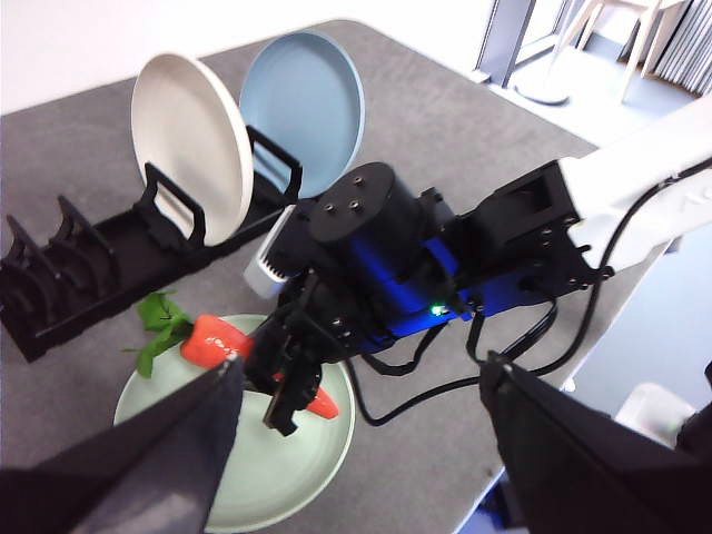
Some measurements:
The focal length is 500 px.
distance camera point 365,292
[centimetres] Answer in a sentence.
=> Seen from the camera, point 365,292 lies at a depth of 30.7 centimetres.
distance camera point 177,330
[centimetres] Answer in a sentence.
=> Seen from the camera, point 177,330 lies at a depth of 46.6 centimetres.
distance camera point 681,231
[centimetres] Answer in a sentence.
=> Seen from the camera, point 681,231 lies at a depth of 28.4 centimetres.
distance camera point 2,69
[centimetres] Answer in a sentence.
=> Seen from the camera, point 2,69 lies at a depth of 69.8 centimetres.
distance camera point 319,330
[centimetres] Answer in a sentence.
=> Seen from the camera, point 319,330 lies at a depth of 32.6 centimetres.
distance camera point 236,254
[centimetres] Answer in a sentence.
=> Seen from the camera, point 236,254 lies at a depth of 60.6 centimetres.
